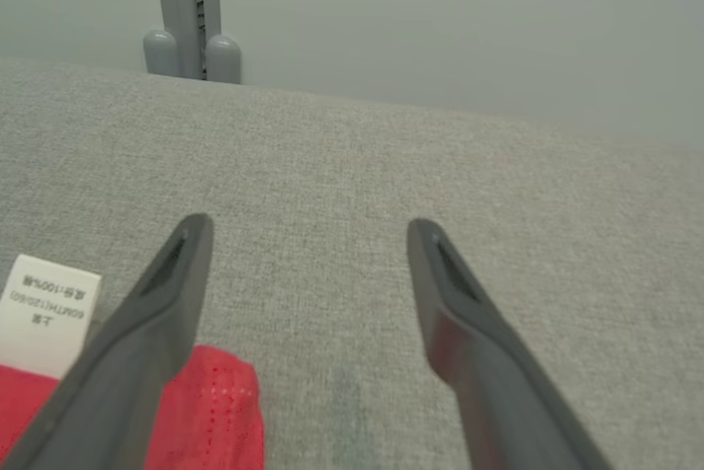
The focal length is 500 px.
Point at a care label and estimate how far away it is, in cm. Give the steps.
Location: (50, 292)
Opposite edges: (27, 370), (57, 263)
Size in pixels = sqrt((57 - 27)^2 + (370 - 263)^2) = 111 px
True size: about 3.0 cm
Depth = focal length * true size / size in pixels = 500 * 3.0 / 111 = 13.5 cm
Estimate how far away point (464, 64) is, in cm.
53.3
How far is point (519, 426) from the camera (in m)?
0.065
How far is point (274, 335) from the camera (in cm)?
16.1
